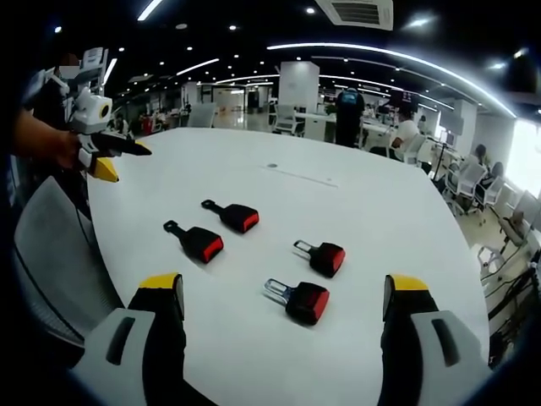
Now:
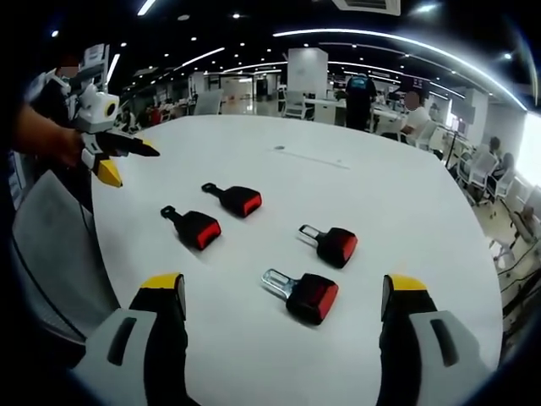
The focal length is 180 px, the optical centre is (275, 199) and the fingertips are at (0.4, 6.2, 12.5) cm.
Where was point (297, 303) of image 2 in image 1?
[295, 307]
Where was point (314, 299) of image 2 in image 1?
[310, 303]
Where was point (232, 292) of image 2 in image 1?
[236, 299]
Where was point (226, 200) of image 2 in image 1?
[225, 216]
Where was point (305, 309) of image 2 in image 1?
[302, 311]
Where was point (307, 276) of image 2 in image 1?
[302, 284]
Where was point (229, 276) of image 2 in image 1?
[233, 285]
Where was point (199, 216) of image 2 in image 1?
[202, 232]
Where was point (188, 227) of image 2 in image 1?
[192, 242]
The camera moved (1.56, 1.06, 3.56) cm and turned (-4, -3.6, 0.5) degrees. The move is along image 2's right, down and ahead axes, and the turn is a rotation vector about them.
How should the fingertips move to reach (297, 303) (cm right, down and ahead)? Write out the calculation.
Match in image 1: (295, 307)
Lens distortion: too large to triangulate
Depth by eye ≈ 17.4 cm
Right of the camera ≈ 2.4 cm
Down from the camera ≈ 11.5 cm
Offset = (right, down, depth) − fingertips = (2.4, 11.5, 17.4) − (0.4, 6.2, 12.5) = (2.0, 5.3, 4.9) cm
Between the fingers? no
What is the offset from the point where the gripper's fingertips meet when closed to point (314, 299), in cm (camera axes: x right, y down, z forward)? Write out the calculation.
Match in image 1: (310, 303)
Lens distortion: too large to triangulate
Depth by eye ≈ 17.2 cm
Right of the camera ≈ 4.3 cm
Down from the camera ≈ 11.0 cm
Offset = (right, down, depth) − fingertips = (4.3, 11.0, 17.2) − (0.4, 6.2, 12.5) = (3.9, 4.8, 4.7) cm
Between the fingers? no
